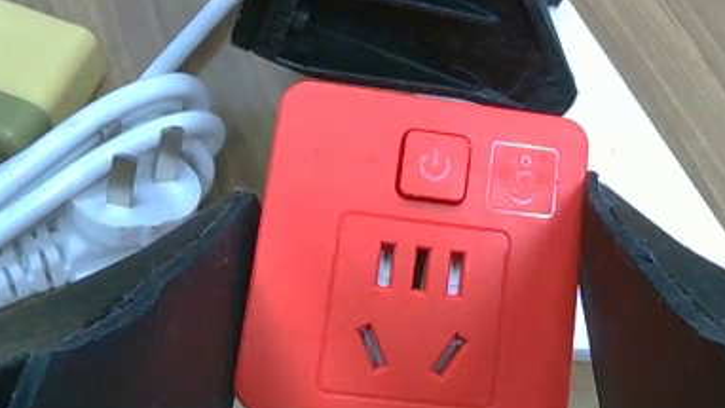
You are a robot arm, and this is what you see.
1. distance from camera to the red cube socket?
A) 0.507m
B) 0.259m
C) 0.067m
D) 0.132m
D) 0.132m
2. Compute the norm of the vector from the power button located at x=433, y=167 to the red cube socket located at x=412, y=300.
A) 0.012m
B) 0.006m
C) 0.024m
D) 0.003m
C) 0.024m
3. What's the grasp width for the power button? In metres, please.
0.012m
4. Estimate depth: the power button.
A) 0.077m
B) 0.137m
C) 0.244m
B) 0.137m
